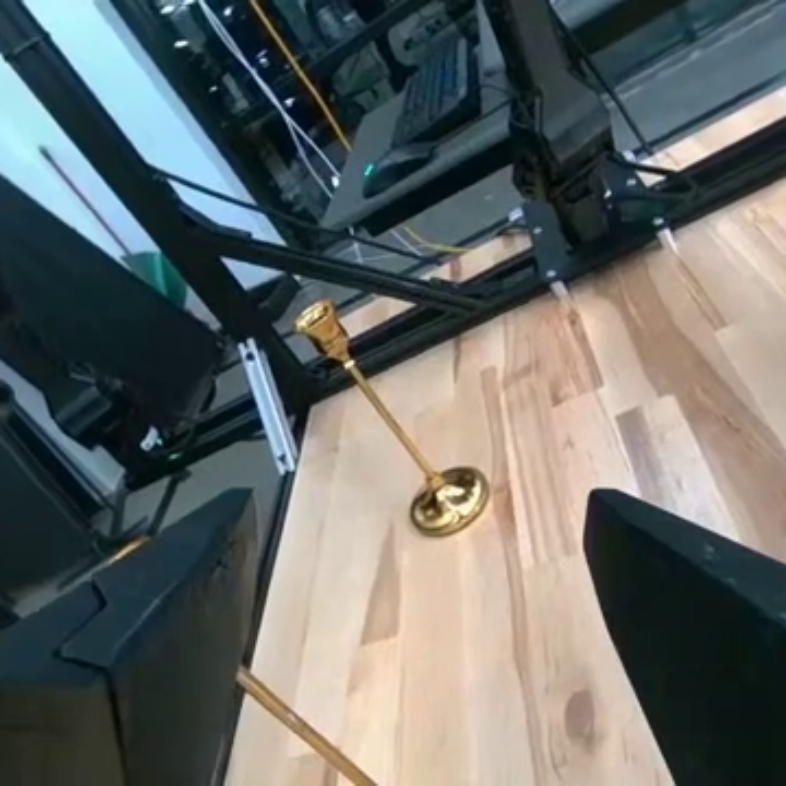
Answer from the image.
gripper tip distance to the gold stem seen at (258, 691)	20.3 centimeters
